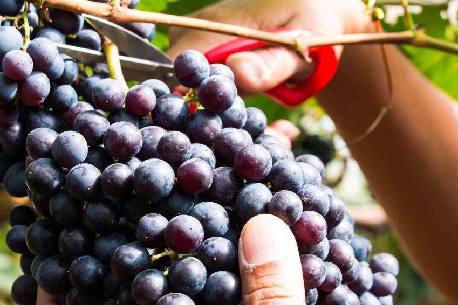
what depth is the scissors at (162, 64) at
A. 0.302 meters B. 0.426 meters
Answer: B.
